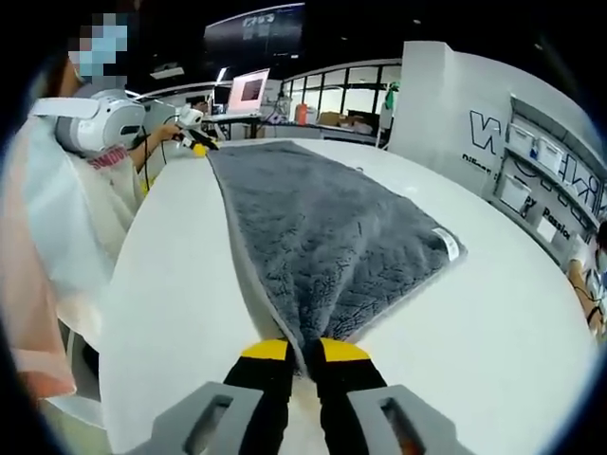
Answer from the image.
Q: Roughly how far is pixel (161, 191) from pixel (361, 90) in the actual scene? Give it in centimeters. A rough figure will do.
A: Just about 463 centimeters.
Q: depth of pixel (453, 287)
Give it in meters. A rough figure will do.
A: Maybe 0.17 meters.
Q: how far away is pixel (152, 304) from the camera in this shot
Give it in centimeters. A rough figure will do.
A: I'd estimate 12 centimeters.
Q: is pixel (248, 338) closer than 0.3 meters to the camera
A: yep
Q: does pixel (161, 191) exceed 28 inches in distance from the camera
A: nope
